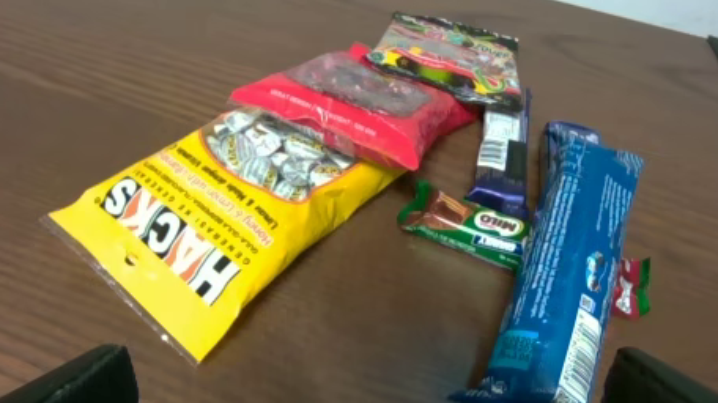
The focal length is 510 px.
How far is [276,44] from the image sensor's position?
416mm

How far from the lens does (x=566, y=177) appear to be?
26.0 centimetres

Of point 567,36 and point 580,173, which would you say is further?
point 567,36

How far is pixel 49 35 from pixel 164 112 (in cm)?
13.1

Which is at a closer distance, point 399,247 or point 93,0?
point 399,247

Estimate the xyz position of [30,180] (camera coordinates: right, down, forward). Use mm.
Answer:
(-185, -12, 288)

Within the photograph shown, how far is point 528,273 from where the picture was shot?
23.5 cm

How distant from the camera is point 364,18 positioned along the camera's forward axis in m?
0.47

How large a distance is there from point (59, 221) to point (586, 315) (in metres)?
0.26

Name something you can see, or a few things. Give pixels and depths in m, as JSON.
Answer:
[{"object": "yellow bag", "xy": [213, 216], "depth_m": 0.252}]

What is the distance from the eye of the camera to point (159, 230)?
0.25m

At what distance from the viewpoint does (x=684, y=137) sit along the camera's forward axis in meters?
0.40

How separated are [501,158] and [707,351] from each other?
15.4 centimetres

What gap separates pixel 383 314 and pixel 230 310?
76mm

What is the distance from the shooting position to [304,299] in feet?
0.85

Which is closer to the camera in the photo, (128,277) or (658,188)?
(128,277)

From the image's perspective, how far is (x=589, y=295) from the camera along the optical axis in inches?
8.70

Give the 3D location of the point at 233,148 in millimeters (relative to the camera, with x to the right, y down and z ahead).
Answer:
(-67, -28, 276)
